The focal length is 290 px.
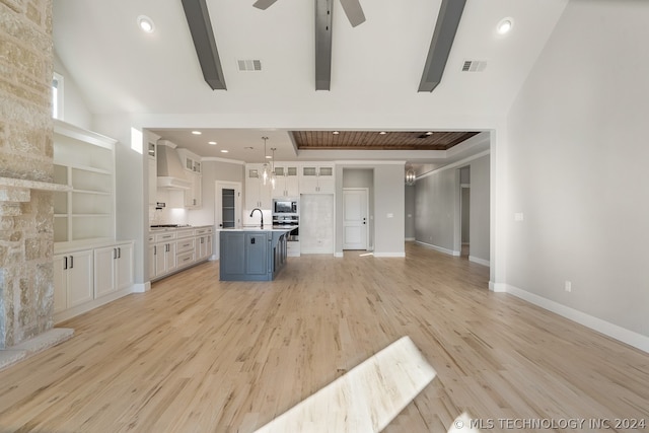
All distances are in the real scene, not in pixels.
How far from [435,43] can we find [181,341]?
4440 millimetres

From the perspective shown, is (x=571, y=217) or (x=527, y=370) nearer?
(x=527, y=370)

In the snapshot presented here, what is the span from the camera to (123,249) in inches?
169

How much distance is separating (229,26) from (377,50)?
1905 millimetres

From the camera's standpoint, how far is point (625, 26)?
110 inches

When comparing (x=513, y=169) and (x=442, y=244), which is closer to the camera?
(x=513, y=169)

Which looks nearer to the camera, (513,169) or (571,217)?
(571,217)

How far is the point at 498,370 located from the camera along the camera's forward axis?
2279 mm

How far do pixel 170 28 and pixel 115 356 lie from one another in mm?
3670

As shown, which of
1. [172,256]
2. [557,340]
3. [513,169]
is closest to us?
[557,340]

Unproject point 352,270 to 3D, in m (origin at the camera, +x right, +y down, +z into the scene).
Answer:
(0.61, 1.18, 6.43)

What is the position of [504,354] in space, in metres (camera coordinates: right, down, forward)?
(1.57, 1.20, 2.56)

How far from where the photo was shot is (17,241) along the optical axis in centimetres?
261

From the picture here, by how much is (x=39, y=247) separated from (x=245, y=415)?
2.63 meters

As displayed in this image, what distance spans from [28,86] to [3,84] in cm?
24

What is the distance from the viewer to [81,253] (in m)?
3.54

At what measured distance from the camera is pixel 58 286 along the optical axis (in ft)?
10.6

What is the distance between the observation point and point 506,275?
4.63m

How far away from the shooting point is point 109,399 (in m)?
1.92

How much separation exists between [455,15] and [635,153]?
234 centimetres

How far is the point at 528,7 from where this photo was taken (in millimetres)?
3457

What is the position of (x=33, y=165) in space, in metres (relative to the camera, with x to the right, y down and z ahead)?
(-2.70, -0.47, 2.73)

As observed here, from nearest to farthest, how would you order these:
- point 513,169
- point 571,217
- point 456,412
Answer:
point 456,412, point 571,217, point 513,169
